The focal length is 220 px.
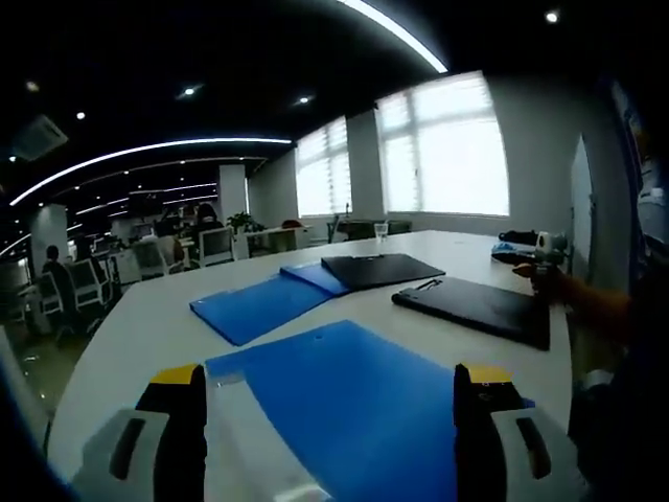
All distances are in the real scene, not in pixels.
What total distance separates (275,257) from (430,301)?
0.791 m

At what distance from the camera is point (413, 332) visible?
0.328m

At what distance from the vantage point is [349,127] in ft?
10.808

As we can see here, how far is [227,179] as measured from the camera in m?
5.675

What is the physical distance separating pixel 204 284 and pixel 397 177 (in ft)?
9.371

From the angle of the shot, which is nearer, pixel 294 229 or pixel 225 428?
pixel 225 428

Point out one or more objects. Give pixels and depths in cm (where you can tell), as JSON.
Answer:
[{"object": "white table", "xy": [127, 335]}, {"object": "black clipboard", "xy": [476, 307], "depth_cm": 35.4}, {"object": "blue folder", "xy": [356, 402], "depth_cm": 19.6}, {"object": "black folder", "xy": [382, 269], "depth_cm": 64.9}, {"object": "drinking glass", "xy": [382, 230]}]

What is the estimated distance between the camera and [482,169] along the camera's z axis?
1.815 metres

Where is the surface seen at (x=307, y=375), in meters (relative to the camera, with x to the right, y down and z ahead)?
(-0.029, 0.132, 0.241)

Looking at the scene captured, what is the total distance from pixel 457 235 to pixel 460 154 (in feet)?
4.048

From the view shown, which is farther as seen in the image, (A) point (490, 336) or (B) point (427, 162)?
(B) point (427, 162)

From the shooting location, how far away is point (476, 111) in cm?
160.7

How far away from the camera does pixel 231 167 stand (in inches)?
223.69

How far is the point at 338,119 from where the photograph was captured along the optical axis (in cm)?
348.2

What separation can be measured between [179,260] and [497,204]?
3.817m

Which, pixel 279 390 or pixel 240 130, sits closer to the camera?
pixel 279 390

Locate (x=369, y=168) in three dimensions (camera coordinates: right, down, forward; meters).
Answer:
(0.584, -1.518, 3.197)

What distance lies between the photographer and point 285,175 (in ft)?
18.217
